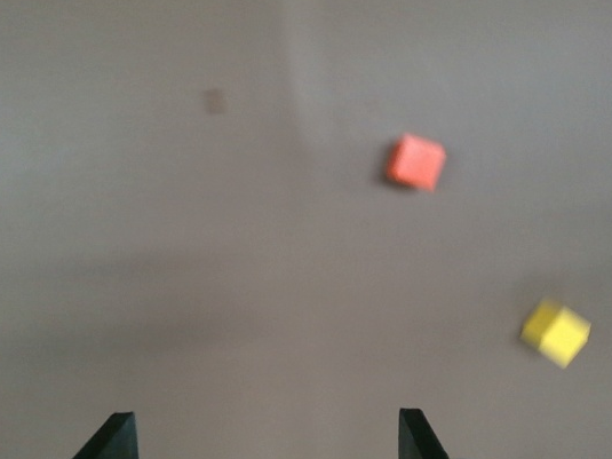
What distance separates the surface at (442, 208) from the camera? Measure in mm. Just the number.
583

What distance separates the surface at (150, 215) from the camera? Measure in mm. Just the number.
565

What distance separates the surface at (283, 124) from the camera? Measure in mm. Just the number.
559

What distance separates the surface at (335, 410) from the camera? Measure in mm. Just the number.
613

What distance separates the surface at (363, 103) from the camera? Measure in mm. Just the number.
561

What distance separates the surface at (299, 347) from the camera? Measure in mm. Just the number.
598

